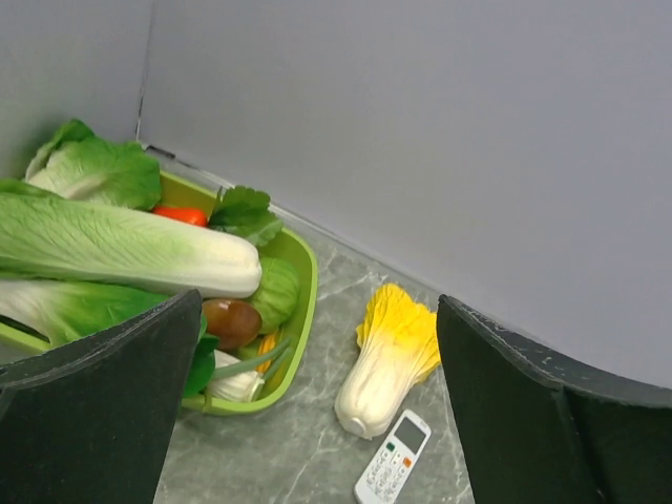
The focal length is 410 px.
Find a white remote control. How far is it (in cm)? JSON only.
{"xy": [383, 478], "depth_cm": 47.9}
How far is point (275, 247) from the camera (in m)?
0.592
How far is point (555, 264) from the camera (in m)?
0.708
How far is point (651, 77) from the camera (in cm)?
50.0
